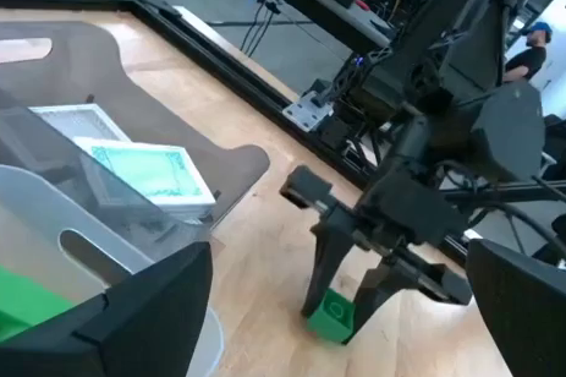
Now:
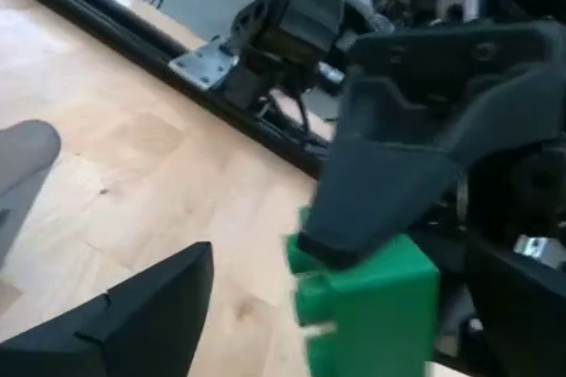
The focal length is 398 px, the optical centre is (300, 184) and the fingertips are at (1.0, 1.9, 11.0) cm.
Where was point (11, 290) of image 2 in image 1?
[220, 244]
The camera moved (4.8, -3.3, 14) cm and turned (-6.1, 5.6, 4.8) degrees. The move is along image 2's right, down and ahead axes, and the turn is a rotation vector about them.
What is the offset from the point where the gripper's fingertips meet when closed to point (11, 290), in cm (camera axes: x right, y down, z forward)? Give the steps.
In image 1: (220, 244)
Lens distortion: small
Without the rotation = (220, 244) rotated by (6.1, -5.6, -4.8) degrees = (183, 210)
Parallax in x = 183 − 11 = 172 px
Pixels from centre = 183 − 300 = -117 px
Depth = (focal length × move right − pixels from centre × move ahead) ÷ parallax = (398 × 4.8 − (-117) × 14) ÷ 172 = (1910.4 − (-1638)) ÷ 172 = 3548.4 ÷ 172 = 20.6 cm
Right of the camera ≈ -15.2 cm
Down from the camera ≈ 5.6 cm
Offset = (right, down, depth) − fingertips = (-15.2, 5.6, 20.6) − (1.0, 1.9, 11.0) = (-16.2, 3.7, 9.6) cm
Would closing now pinch that exact spot? no
